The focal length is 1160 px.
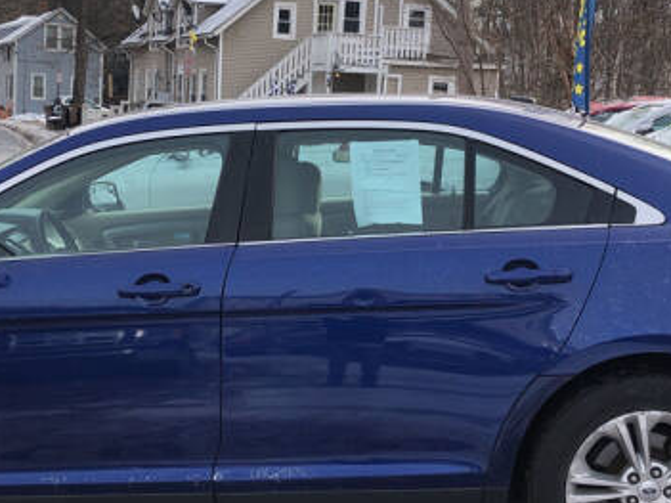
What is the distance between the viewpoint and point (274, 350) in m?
3.49

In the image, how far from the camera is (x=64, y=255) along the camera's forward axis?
3.60 metres

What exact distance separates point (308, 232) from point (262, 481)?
2.55 feet

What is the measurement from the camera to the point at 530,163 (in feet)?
12.1

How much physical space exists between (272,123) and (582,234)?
1.03 m

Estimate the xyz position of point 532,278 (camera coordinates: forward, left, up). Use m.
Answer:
(3.52, -0.58, -0.08)

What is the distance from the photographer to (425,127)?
373cm

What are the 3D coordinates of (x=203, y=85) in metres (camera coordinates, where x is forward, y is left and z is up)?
(51.67, 5.90, 7.42)

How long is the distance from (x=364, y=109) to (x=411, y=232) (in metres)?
0.47

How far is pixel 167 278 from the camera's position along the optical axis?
3.51 meters

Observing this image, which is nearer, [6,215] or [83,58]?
[6,215]

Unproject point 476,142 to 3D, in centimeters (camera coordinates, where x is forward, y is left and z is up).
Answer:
(372, -44, 34)

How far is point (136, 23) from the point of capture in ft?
237

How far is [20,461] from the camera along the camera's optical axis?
11.6 ft

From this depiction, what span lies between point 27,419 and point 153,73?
195 ft

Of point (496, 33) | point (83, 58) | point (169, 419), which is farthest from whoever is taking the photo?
point (83, 58)

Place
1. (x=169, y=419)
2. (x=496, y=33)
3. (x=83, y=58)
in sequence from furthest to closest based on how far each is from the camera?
(x=83, y=58) → (x=496, y=33) → (x=169, y=419)

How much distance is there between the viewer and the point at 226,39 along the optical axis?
159ft

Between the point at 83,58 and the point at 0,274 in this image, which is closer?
the point at 0,274

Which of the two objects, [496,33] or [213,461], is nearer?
[213,461]

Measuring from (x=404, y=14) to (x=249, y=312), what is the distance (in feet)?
153

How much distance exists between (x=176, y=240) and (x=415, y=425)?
36.6 inches

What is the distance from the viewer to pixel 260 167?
3.69 m
